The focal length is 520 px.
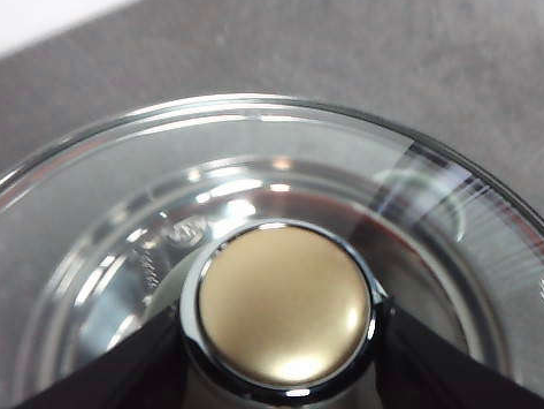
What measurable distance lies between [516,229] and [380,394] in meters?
0.106

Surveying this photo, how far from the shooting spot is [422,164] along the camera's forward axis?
21.2 centimetres

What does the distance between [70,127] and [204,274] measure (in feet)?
1.534

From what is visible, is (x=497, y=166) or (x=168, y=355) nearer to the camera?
(x=168, y=355)

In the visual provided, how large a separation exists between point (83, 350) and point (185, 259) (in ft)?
0.255

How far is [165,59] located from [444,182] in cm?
45.9

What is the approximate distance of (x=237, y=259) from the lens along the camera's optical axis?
11.7 cm

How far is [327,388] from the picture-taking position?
0.103 m

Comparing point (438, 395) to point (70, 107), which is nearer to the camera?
point (438, 395)

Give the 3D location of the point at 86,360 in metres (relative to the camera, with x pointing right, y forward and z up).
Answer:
(-0.067, 0.190, -0.056)

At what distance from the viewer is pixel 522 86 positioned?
58.5 centimetres

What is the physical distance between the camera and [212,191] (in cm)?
21.7

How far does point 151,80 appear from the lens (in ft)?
1.886

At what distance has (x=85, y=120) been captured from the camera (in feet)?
1.766

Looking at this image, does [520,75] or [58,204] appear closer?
[58,204]

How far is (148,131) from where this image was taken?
0.706 ft

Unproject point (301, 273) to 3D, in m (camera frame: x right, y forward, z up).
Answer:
(0.007, 0.115, -0.015)

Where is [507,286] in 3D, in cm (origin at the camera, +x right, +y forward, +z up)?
(9.0, 19.7, -3.1)

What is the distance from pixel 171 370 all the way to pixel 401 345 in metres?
0.049

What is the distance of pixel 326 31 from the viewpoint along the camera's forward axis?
2.090ft

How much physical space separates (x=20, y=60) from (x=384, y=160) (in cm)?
51.9

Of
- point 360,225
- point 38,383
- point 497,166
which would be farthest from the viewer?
point 497,166

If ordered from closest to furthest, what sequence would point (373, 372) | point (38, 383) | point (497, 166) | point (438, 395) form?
1. point (438, 395)
2. point (373, 372)
3. point (38, 383)
4. point (497, 166)
